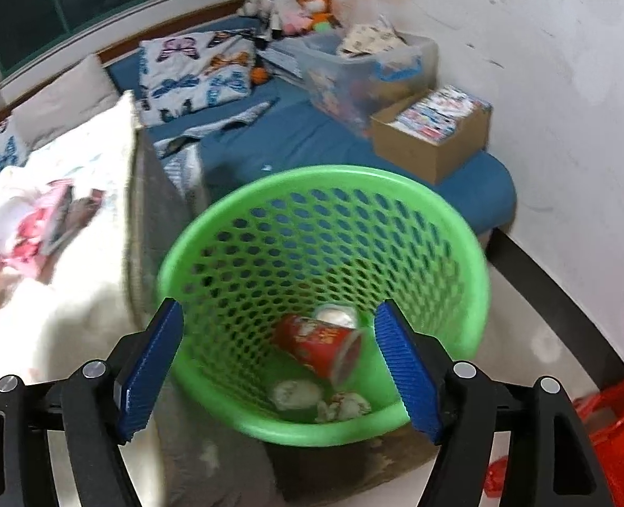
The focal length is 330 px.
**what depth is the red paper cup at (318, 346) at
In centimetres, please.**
38.2 cm

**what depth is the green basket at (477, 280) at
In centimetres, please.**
21.9 cm

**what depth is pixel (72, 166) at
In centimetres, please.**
41.1 cm

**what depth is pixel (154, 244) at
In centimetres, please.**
30.9 cm

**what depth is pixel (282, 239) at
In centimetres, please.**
37.7 cm

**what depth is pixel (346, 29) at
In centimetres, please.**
98.6 cm

